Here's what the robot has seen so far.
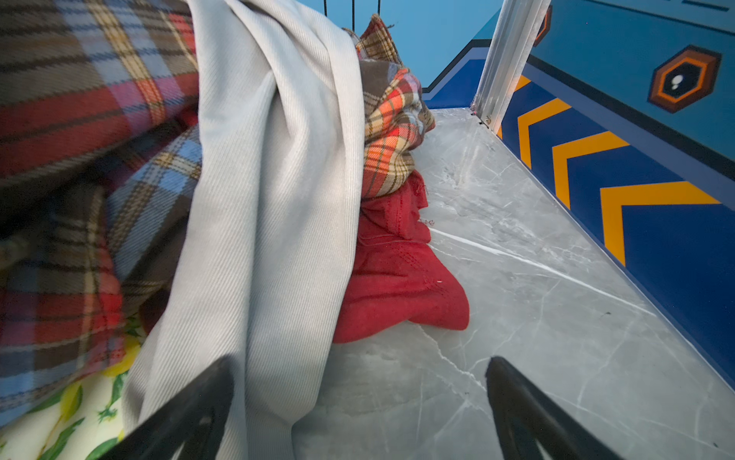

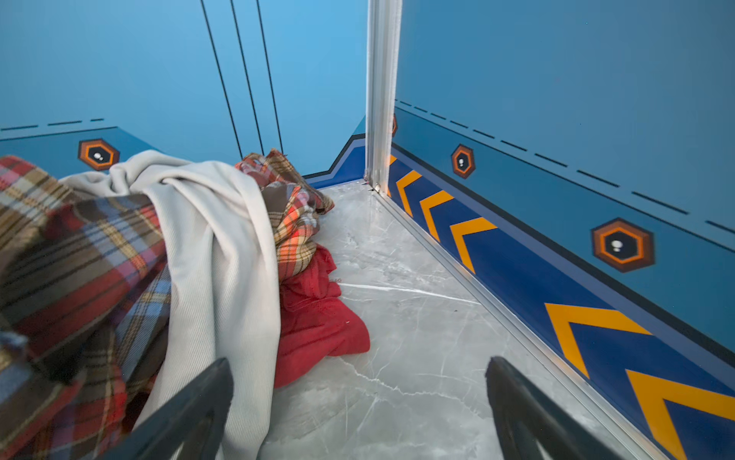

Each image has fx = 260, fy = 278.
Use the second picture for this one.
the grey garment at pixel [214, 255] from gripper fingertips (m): 0.142
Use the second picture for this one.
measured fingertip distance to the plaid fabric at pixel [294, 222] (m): 0.173
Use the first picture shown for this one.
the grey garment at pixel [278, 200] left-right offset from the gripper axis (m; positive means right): -0.033
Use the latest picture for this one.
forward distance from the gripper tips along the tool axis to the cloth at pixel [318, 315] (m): 0.140
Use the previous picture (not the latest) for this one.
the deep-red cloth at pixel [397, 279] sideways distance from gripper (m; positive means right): +0.027
